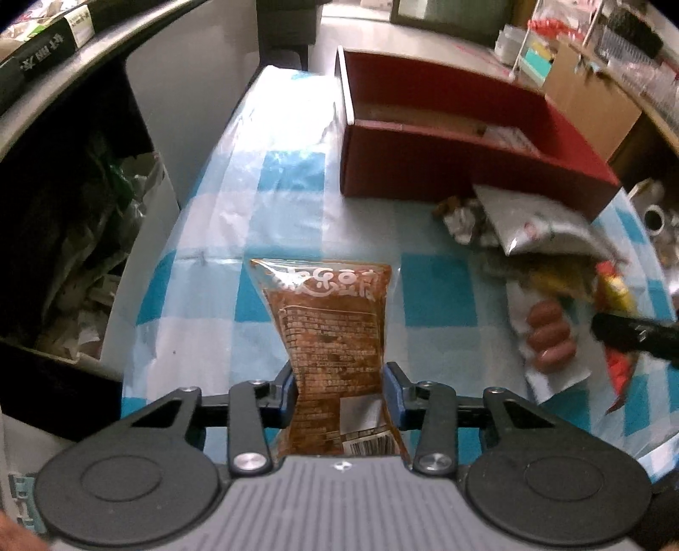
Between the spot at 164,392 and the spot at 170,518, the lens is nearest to the spot at 170,518.
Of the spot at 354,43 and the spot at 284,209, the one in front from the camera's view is the spot at 284,209.
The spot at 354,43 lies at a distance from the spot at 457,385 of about 145.4 cm.
